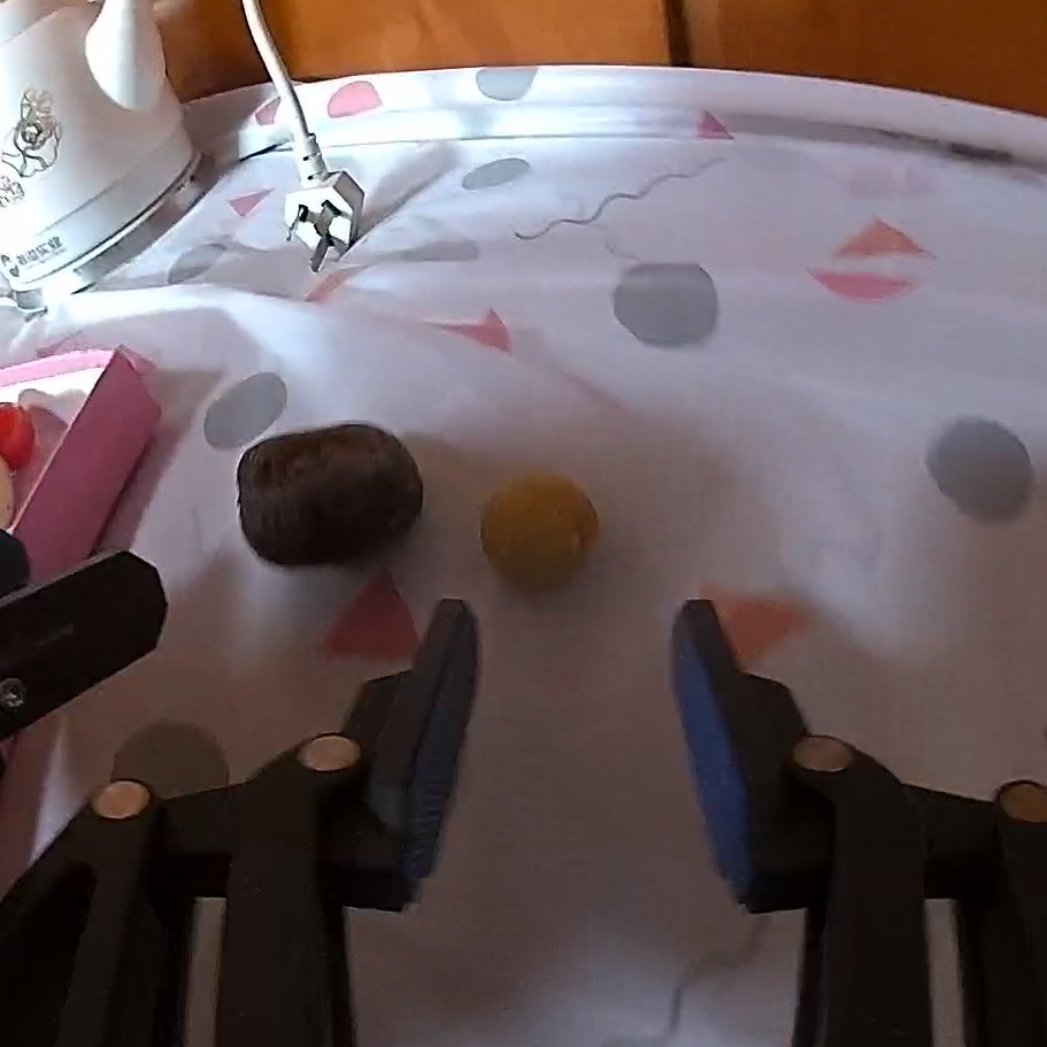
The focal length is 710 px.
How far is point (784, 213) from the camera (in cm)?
23.7
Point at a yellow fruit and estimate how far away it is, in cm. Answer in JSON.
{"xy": [540, 528], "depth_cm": 14.8}
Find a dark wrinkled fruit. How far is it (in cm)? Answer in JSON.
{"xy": [323, 497], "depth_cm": 14.9}
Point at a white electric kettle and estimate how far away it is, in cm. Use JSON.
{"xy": [55, 138], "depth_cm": 26.5}
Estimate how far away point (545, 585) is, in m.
0.16
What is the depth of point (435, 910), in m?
0.11
